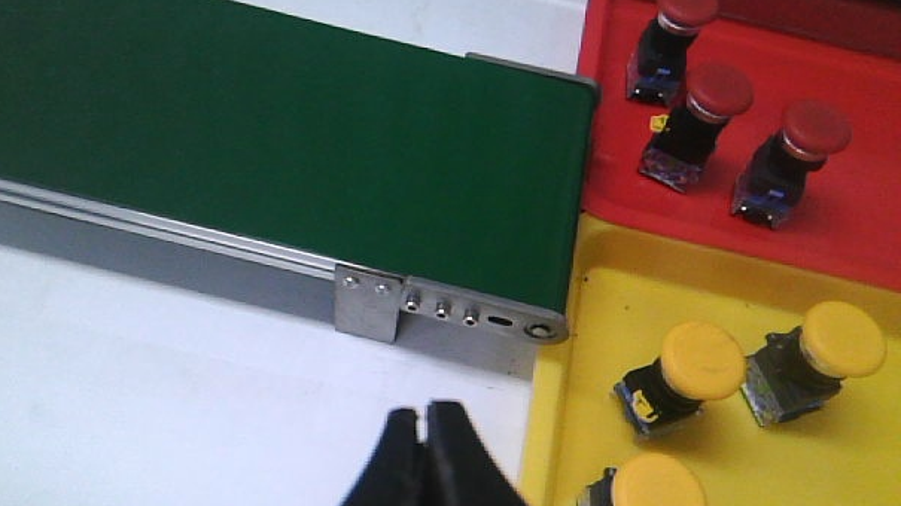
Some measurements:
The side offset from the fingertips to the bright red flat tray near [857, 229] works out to 27.0 cm right.
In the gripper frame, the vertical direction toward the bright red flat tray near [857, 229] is down.
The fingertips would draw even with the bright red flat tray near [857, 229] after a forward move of 34.8 cm.
